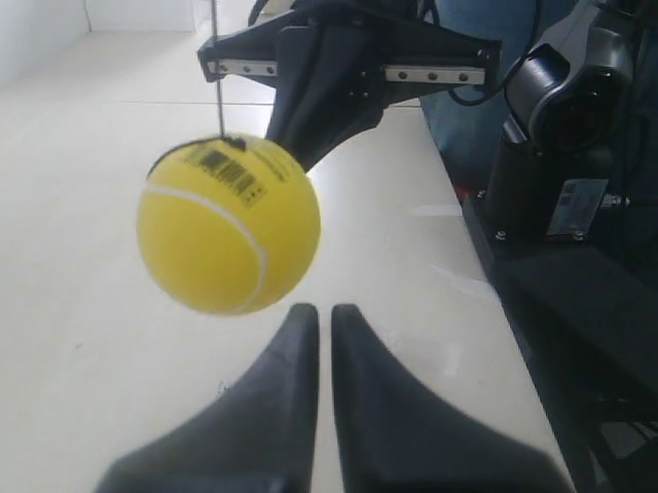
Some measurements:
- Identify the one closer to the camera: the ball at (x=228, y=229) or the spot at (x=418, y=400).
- The spot at (x=418, y=400).
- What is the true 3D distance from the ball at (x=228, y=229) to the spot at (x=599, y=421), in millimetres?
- Around 486 mm, point to point.
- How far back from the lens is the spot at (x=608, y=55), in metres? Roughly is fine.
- 0.36 m.
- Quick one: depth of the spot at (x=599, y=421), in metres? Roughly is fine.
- Looks like 0.49 m.
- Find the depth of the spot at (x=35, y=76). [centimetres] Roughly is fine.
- It's roughly 97 cm from the lens.
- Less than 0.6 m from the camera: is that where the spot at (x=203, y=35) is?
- no
